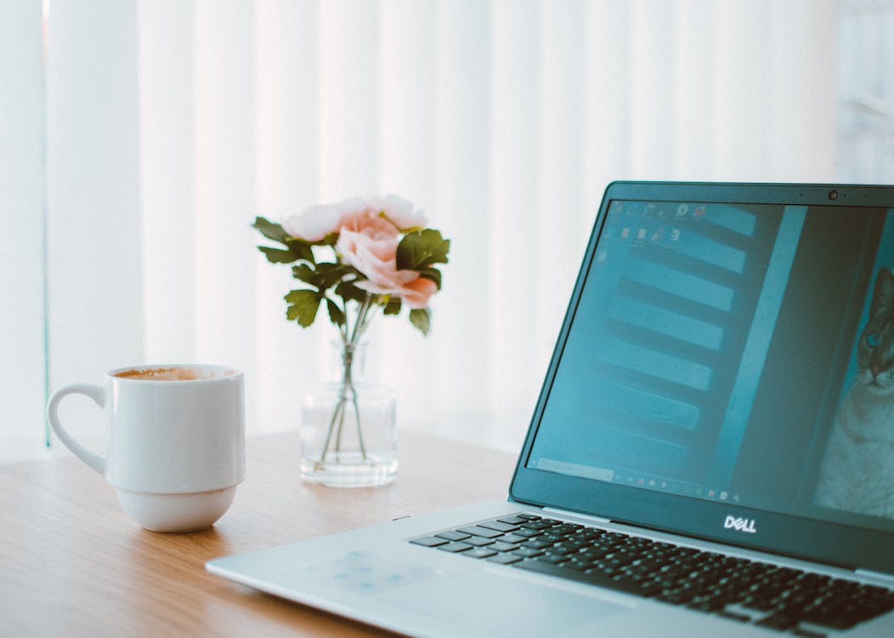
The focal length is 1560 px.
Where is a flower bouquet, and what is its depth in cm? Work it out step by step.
Position in the image: (351, 295)
Endpoints: (343, 483), (359, 199)
Size in pixels = sqrt((359 - 343)**2 + (483 - 199)**2) = 284 px
True size ~ 20.1 cm
Depth = focal length * true size / size in pixels = 1560 * 20.1 / 284 = 110.4 cm
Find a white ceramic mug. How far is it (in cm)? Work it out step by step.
Position in the image: (168, 441)
Endpoints: (71, 384), (233, 498)
Size in pixels = sqrt((233 - 71)**2 + (498 - 384)**2) = 198 px
True size ~ 12.1 cm
Depth = focal length * true size / size in pixels = 1560 * 12.1 / 198 = 95.3 cm
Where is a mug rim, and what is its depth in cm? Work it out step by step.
Position in the image: (202, 367)
Endpoints: (105, 374), (241, 373)
Size in pixels = sqrt((241 - 105)**2 + (374 - 373)**2) = 136 px
True size ~ 8.7 cm
Depth = focal length * true size / size in pixels = 1560 * 8.7 / 136 = 99.8 cm
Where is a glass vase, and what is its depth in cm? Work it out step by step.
Position in the image: (349, 427)
Endpoints: (347, 486), (349, 343)
Size in pixels = sqrt((349 - 347)**2 + (486 - 343)**2) = 143 px
True size ~ 10.3 cm
Depth = focal length * true size / size in pixels = 1560 * 10.3 / 143 = 112.4 cm
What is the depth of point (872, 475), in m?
0.88
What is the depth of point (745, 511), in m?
0.91
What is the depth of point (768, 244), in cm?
95.2
